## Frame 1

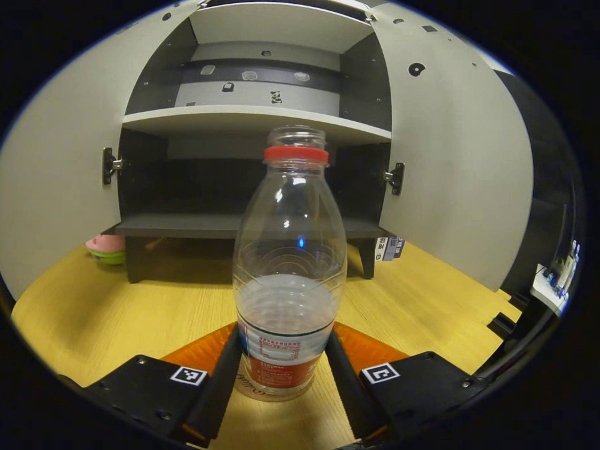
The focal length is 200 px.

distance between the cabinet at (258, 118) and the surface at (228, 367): 34.1 cm
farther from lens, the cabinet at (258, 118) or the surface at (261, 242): the cabinet at (258, 118)
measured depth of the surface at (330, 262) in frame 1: 8.3 cm
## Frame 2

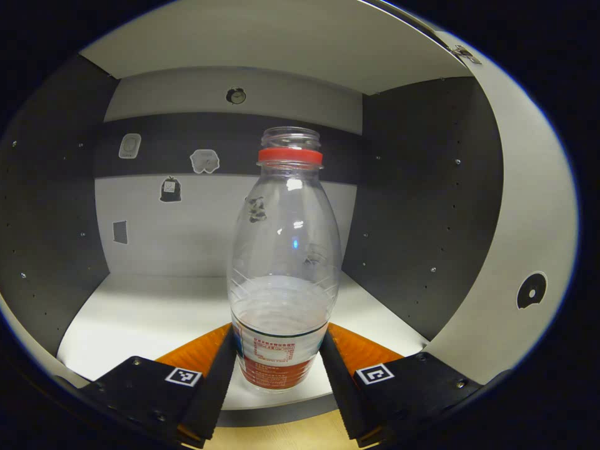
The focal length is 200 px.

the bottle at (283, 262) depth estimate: 7.7 cm
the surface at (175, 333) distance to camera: 18.0 cm
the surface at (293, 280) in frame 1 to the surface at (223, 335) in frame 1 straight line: 8.1 cm
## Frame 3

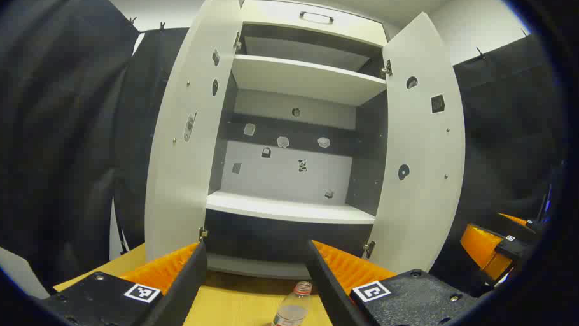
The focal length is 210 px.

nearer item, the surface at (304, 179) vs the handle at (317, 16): the handle at (317, 16)
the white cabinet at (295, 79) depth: 63.3 cm
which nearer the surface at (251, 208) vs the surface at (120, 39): the surface at (251, 208)
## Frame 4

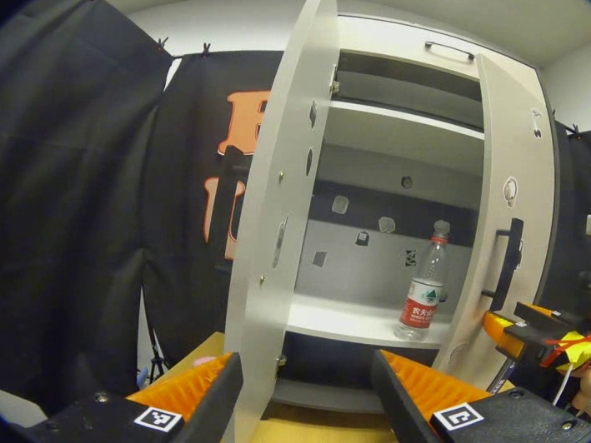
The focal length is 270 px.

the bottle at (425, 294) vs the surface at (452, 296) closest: the bottle at (425, 294)
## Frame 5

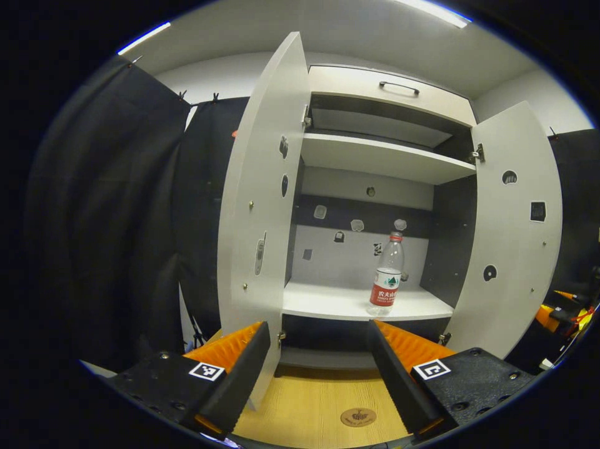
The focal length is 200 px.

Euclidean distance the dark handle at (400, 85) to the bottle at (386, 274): 58.0 cm
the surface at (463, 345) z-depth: 26.6 cm
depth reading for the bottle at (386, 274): 39.5 cm
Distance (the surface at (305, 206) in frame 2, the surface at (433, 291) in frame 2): 25.3 cm
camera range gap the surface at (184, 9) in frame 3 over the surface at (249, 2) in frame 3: 37.5 cm
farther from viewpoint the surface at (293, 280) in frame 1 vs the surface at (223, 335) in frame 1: the surface at (223, 335) in frame 1
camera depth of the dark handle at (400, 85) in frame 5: 37.1 cm
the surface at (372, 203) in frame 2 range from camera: 35.2 cm
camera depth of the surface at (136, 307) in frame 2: 19.7 cm
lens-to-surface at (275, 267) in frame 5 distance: 32.2 cm
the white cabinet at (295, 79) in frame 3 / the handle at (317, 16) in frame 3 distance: 28.2 cm
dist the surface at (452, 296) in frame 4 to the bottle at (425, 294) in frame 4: 36.6 cm
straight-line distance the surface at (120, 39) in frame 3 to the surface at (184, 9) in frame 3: 53.9 cm
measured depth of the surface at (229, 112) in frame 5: 90.3 cm
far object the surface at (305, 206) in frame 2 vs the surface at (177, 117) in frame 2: the surface at (177, 117) in frame 2
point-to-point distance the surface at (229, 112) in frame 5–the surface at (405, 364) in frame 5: 124.2 cm
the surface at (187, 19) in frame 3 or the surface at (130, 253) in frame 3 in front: the surface at (130, 253) in frame 3
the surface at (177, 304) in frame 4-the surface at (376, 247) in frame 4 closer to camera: the surface at (376, 247) in frame 4
